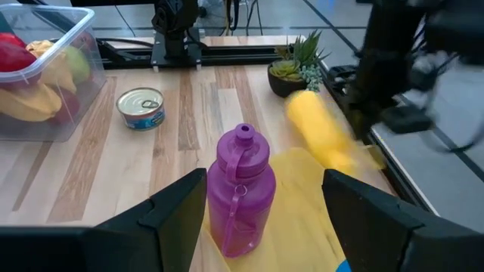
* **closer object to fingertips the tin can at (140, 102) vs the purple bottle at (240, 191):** The purple bottle
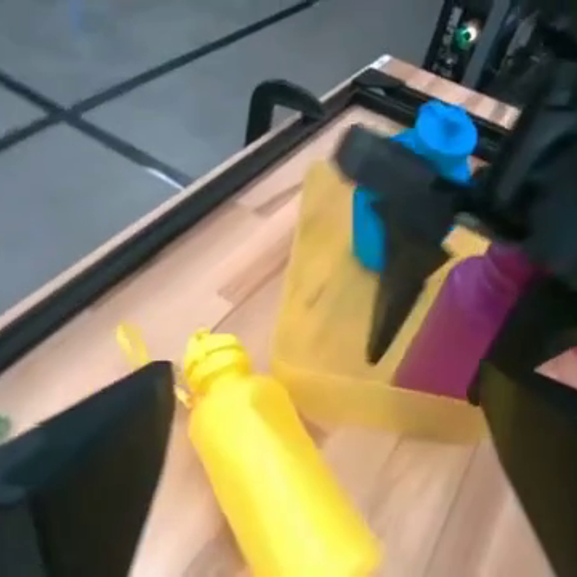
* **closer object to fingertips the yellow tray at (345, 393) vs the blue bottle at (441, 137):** The yellow tray
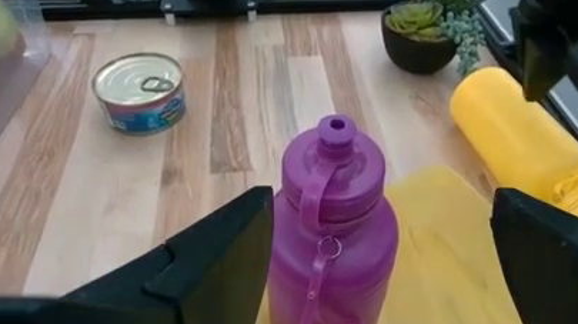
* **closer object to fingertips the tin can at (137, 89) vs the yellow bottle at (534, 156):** The yellow bottle
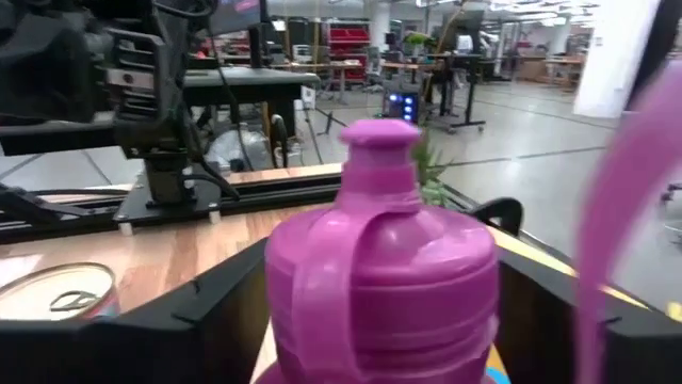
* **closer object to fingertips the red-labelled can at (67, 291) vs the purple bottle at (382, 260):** The purple bottle
